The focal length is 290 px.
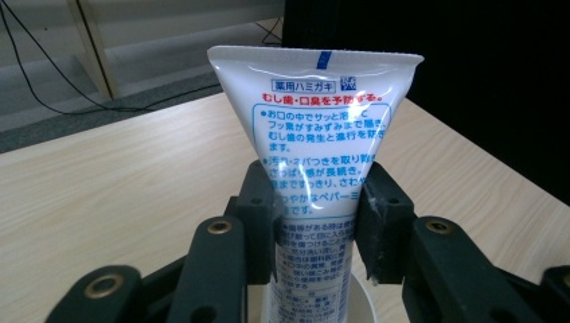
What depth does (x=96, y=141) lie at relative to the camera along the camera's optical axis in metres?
0.33

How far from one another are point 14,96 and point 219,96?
56.62 inches

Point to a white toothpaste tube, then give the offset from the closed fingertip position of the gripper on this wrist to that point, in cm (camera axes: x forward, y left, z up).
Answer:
(316, 167), offset (-2.8, 0.0, 0.6)

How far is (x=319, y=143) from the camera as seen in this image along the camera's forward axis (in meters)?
0.09

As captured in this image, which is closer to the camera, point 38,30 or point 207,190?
point 207,190

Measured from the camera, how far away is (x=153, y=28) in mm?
1351

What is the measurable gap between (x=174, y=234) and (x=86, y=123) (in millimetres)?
1287

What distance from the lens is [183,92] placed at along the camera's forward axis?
4.999ft

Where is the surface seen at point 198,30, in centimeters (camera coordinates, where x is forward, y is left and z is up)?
(151.0, 45.2, 68.3)

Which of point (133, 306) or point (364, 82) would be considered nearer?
point (133, 306)

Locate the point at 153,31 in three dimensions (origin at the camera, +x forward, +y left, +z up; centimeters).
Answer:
(135.7, 61.4, 60.9)

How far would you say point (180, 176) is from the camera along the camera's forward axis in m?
0.31

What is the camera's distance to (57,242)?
246 mm

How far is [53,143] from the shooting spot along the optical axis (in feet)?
1.04

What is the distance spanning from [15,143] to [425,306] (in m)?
1.54

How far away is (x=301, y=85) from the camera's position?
0.08m

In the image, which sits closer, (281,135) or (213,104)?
(281,135)

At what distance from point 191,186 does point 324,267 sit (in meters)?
0.24
